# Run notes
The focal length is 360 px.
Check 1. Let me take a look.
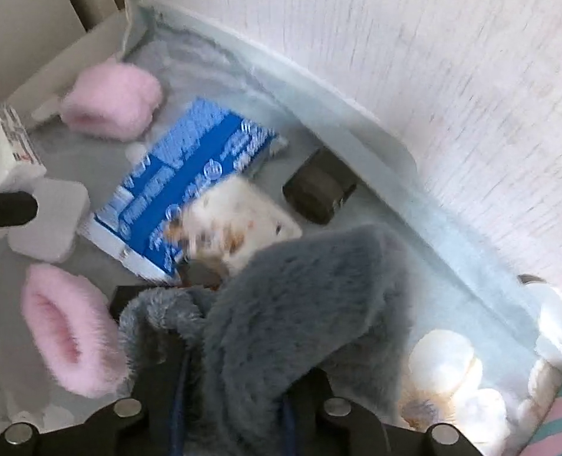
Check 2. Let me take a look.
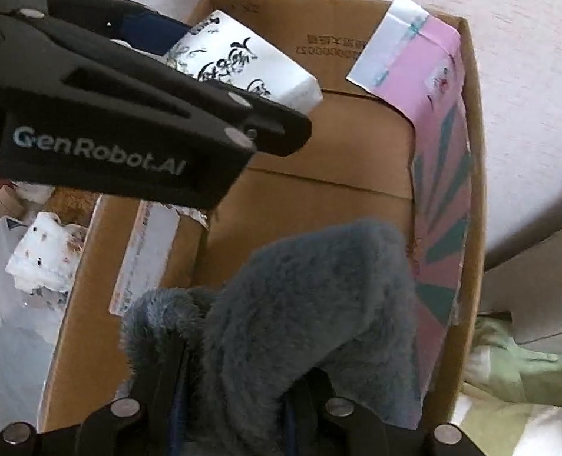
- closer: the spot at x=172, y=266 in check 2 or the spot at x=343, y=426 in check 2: The spot at x=343, y=426 in check 2
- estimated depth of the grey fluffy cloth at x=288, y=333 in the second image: 3 inches
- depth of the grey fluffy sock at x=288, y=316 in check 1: 3 inches
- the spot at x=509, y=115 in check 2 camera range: 8 inches
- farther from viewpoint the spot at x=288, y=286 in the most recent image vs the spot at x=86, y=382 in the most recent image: The spot at x=86, y=382 in the most recent image
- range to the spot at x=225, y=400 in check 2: 3 inches
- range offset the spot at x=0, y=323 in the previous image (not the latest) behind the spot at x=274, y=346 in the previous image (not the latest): 5 inches
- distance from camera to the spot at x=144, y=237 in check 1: 9 inches
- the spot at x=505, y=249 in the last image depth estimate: 15 inches
